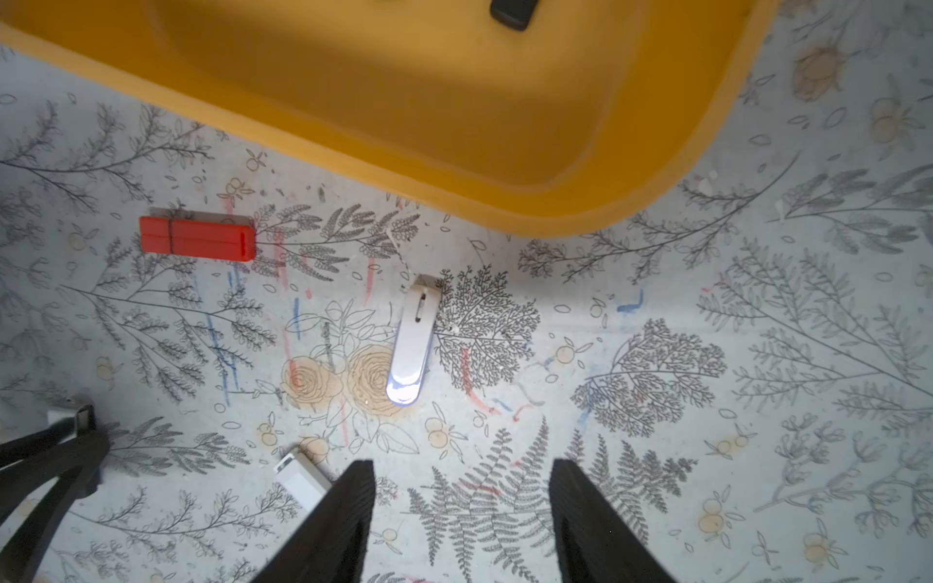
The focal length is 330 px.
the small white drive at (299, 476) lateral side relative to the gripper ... Left
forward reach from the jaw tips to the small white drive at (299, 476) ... 5.6cm
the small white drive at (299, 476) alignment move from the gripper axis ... Left: 9.2cm and down: 8.0cm
